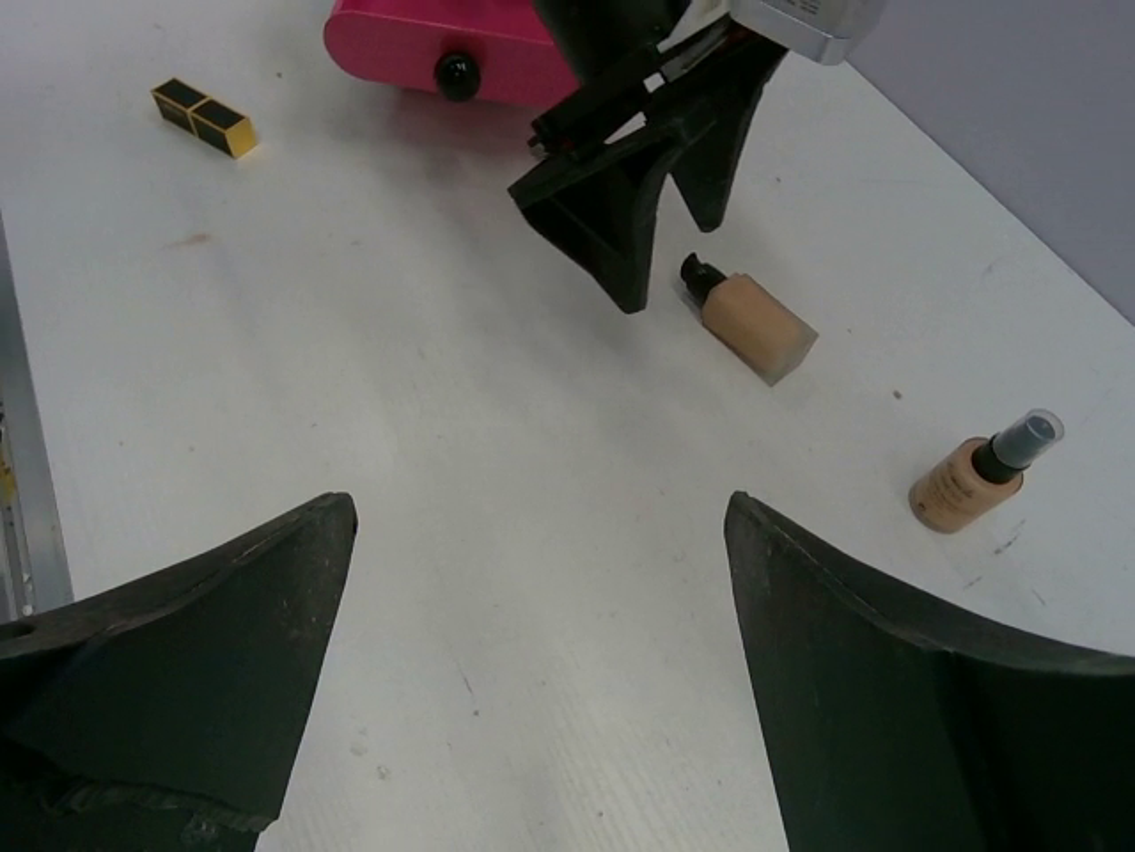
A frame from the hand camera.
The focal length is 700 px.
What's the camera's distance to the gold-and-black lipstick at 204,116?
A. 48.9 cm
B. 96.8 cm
A.
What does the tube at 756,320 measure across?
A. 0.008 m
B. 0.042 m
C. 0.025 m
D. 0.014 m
B.
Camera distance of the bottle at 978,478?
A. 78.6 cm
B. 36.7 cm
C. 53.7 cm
B.
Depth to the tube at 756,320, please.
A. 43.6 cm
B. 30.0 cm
A.
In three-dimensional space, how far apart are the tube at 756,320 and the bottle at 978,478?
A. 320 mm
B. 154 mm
B.
